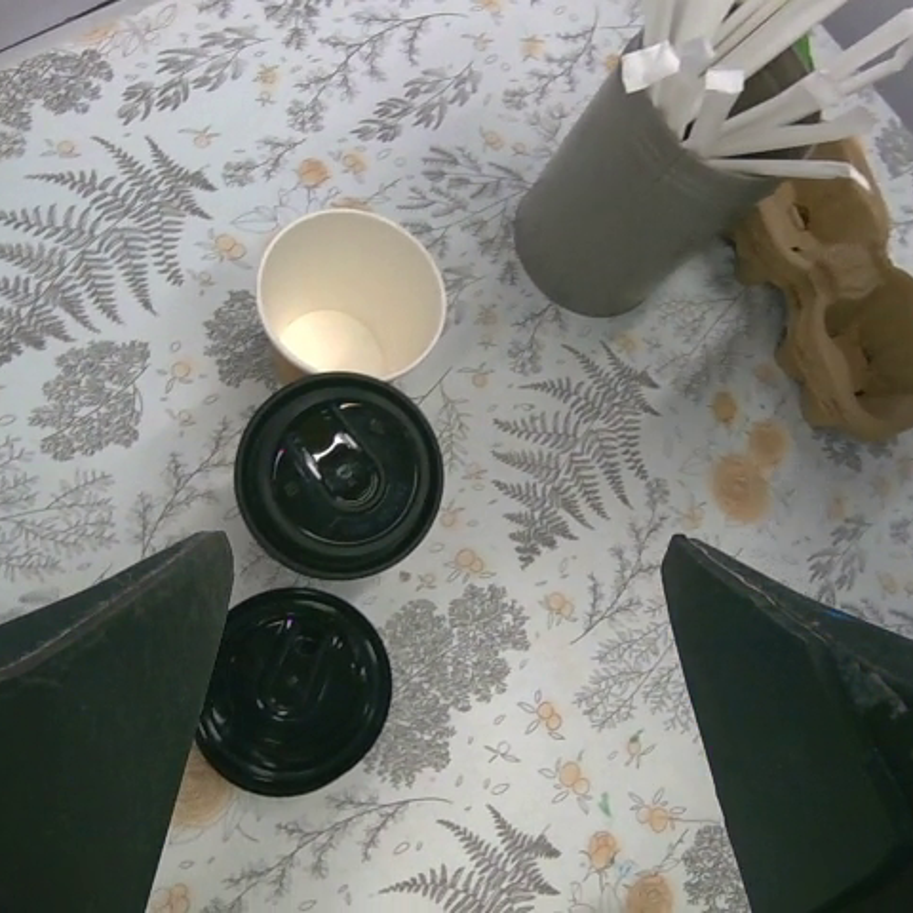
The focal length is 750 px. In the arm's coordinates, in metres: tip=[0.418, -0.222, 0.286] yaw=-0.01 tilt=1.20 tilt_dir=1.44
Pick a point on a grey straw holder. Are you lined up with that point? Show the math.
Grey straw holder: at (624, 200)
Where the gripper would land if lowered vertically: (314, 632)
Error right in the picture ≈ 0.137 m
Error up in the picture ≈ 0.217 m
Picture right, in the arm's axes = (cos(yaw), sin(yaw)) = (cos(-0.01), sin(-0.01)) = (1.000, -0.010)
Picture up, in the arm's axes = (-sin(yaw), cos(yaw)) = (0.010, 1.000)
Move = error right × picture right + error up × picture up = 0.137 × (1.000, -0.010) + 0.217 × (0.010, 1.000) = (0.139, 0.216) m
New position = tip + move = (0.418, -0.222) + (0.139, 0.216) = (0.557, -0.006) m
Distance to move = √(0.139² + 0.216²) = 0.257 m
Lined up (within 0.02 m)? 0.257 ≥ 0.02, so no
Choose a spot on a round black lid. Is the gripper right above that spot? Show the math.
Round black lid: at (303, 685)
Where the gripper would land if lowered vertically: (314, 632)
Error right in the picture ≈ -0.002 m
Error up in the picture ≈ -0.023 m
Picture right, in the arm's axes = (cos(yaw), sin(yaw)) = (cos(-0.01), sin(-0.01)) = (1.000, -0.010)
Picture up, in the arm's axes = (-sin(yaw), cos(yaw)) = (0.010, 1.000)
Move = error right × picture right + error up × picture up = -0.002 × (1.000, -0.010) + (-0.023) × (0.010, 1.000) = (-0.002, -0.023) m
New position = tip + move = (0.418, -0.222) + (-0.002, -0.023) = (0.416, -0.245) m
Distance to move = √((-0.002)² + (-0.023)²) = 0.023 m
Lined up (within 0.02 m)? 0.023 ≥ 0.02, so no
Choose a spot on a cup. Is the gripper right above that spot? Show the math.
Cup: at (349, 286)
Where the gripper would land if lowered vertically: (314, 632)
Error right in the picture ≈ 0.007 m
Error up in the picture ≈ 0.182 m
Picture right, in the arm's axes = (cos(yaw), sin(yaw)) = (cos(-0.01), sin(-0.01)) = (1.000, -0.010)
Picture up, in the arm's axes = (-sin(yaw), cos(yaw)) = (0.010, 1.000)
Move = error right × picture right + error up × picture up = 0.007 × (1.000, -0.010) + 0.182 × (0.010, 1.000) = (0.009, 0.182) m
New position = tip + move = (0.418, -0.222) + (0.009, 0.182) = (0.427, -0.040) m
Distance to move = √(0.009² + 0.182²) = 0.182 m
Lined up (within 0.02 m)? 0.182 ≥ 0.02, so no
